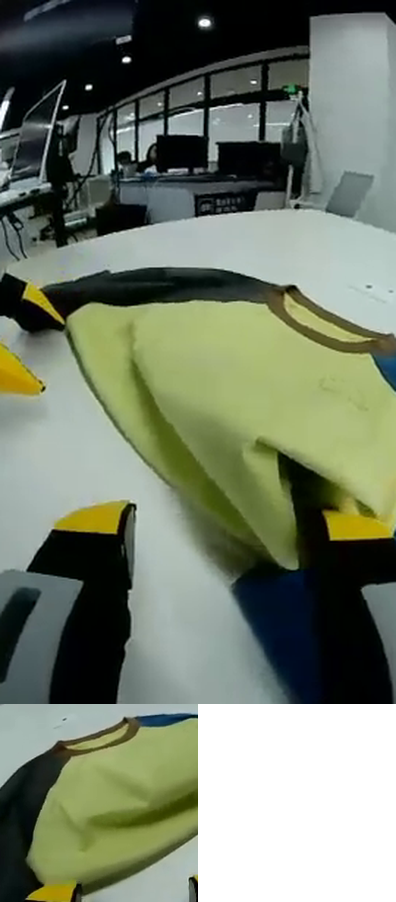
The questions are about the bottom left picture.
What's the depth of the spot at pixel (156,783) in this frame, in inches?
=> 6.7 in
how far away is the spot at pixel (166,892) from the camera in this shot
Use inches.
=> 5.1 in
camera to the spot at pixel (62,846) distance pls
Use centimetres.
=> 16.8 cm
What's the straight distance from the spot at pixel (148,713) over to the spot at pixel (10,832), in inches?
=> 12.4 in
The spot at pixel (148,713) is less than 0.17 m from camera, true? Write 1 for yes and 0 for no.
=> 0
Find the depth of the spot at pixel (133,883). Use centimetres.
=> 14.1 cm
